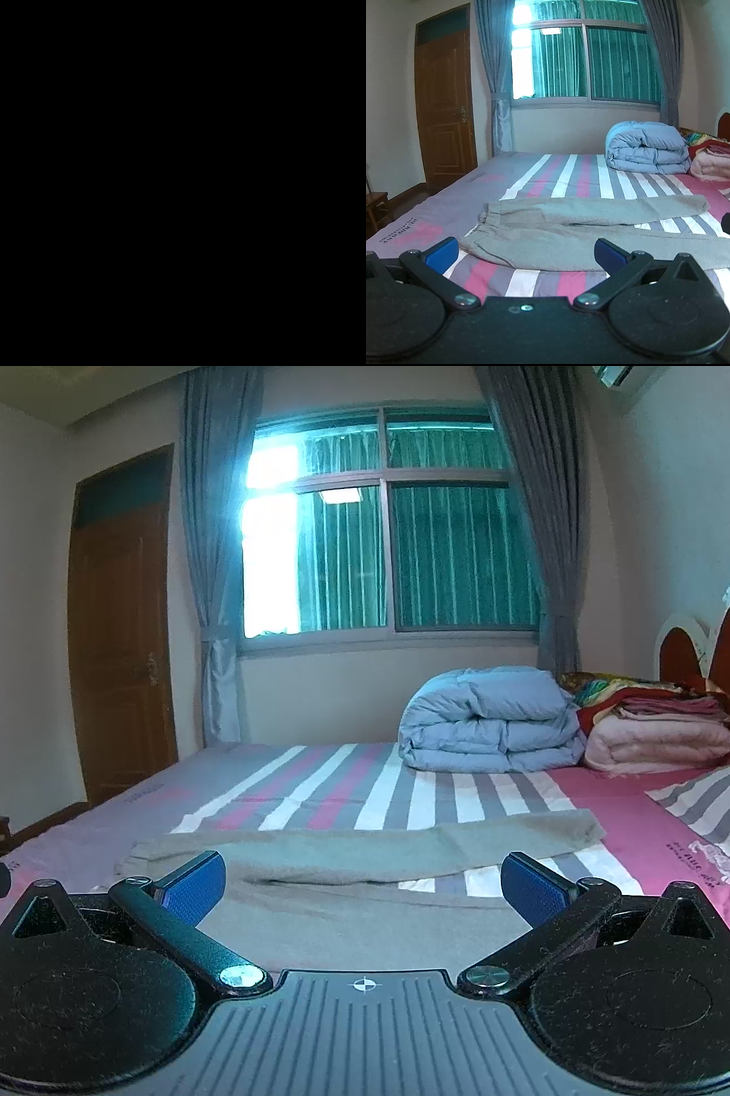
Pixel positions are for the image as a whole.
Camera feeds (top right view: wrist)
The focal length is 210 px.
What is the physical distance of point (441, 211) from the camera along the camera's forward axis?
0.683m

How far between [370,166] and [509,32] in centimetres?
199.9

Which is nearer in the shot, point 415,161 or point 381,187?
point 381,187

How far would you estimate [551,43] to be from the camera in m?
1.908

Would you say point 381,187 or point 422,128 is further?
point 422,128

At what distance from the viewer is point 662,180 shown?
964mm

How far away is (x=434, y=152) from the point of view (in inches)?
87.23

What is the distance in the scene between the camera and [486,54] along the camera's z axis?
5.893 ft

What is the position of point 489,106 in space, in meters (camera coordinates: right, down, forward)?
(-0.589, -0.788, 2.001)

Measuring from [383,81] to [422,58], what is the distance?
623 millimetres

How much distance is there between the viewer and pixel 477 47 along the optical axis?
1855mm

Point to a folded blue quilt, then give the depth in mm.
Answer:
[647,148], 1083 mm

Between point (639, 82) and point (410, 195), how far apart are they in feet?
9.512

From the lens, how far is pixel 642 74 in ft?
6.048

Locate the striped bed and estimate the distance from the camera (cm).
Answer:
(527, 173), 109.5 cm

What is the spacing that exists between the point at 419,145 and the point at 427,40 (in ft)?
4.625

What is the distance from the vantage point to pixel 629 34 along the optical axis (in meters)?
1.736

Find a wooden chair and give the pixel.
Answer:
(369, 196)

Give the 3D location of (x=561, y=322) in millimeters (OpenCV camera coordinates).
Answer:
(5, 40, 50)

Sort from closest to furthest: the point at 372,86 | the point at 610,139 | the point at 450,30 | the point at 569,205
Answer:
the point at 569,205 → the point at 610,139 → the point at 372,86 → the point at 450,30
